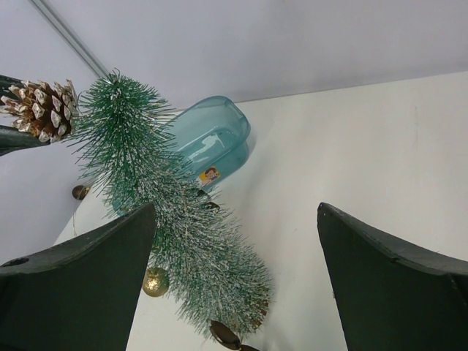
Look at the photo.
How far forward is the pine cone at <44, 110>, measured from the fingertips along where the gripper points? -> Roughly 57 mm ahead of the tips.
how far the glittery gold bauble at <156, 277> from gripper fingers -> The gap is 272 mm.
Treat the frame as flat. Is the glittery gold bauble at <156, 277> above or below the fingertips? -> The glittery gold bauble at <156, 277> appears below the fingertips in the frame.
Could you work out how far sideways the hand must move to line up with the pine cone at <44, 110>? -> That's 114 mm left.
